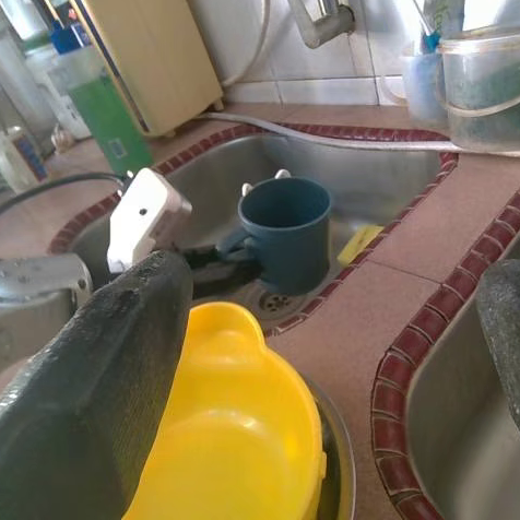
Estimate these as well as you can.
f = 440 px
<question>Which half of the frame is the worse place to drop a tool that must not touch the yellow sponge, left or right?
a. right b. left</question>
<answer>a</answer>
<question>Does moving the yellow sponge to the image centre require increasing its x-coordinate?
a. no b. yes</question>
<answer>a</answer>
